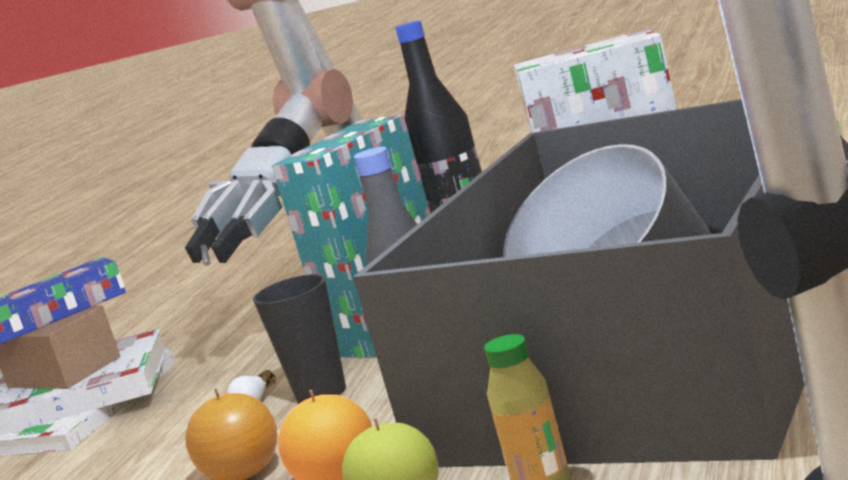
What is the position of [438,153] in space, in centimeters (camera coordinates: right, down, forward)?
(1.6, -9.6, 141.1)

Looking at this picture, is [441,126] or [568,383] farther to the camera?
[441,126]

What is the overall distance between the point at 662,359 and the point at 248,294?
2.805 feet

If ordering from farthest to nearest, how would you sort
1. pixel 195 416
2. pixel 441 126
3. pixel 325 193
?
pixel 441 126 > pixel 325 193 > pixel 195 416

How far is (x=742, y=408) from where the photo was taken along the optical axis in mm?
896

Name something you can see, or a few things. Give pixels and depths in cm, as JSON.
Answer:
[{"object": "cup", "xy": [303, 334], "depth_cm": 120.4}, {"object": "box", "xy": [60, 352], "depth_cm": 133.0}]

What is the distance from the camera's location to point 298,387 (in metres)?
1.229

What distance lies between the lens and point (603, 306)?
0.914 meters

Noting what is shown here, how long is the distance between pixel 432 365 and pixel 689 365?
0.672ft

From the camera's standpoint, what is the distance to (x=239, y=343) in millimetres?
1477

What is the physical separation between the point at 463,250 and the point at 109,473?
398 millimetres

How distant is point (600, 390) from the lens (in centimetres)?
94.0

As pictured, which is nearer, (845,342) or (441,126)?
(845,342)

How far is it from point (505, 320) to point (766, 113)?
0.310 metres

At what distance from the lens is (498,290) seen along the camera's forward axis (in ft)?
3.103

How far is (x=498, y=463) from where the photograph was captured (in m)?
1.003

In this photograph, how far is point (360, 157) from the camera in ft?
3.696

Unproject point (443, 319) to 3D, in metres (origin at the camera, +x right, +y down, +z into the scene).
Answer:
(0.015, 0.061, 0.976)
